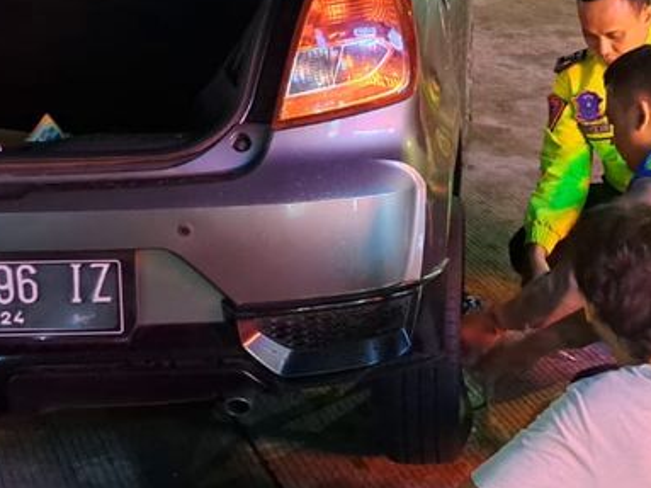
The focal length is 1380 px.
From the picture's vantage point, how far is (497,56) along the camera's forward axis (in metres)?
6.86

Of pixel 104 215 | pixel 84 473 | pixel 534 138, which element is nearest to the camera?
pixel 104 215

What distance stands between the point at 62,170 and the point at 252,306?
443mm

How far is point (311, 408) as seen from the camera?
3.64m

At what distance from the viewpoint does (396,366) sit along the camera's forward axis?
2.78 metres

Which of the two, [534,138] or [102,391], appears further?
[534,138]

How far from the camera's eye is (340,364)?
2725 millimetres

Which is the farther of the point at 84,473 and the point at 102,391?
the point at 84,473

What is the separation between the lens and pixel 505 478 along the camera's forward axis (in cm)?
201

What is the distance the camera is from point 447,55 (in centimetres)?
344

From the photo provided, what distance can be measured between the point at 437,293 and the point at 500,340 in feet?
1.13

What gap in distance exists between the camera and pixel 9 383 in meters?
2.73

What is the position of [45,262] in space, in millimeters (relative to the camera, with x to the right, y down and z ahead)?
(-516, 32, 2695)

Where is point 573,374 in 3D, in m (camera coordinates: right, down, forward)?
(0.69, 0.37, 3.81)

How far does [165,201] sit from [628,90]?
910 mm

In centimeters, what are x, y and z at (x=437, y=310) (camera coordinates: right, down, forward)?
(24, 14, 296)

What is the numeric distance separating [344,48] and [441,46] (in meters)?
0.60

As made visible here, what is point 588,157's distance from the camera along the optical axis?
354 centimetres

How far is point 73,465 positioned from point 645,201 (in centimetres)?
161

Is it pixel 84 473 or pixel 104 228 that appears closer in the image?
pixel 104 228

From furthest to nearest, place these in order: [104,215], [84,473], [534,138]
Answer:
[534,138], [84,473], [104,215]

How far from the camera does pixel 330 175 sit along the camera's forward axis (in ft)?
8.70

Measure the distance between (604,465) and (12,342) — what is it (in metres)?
1.24
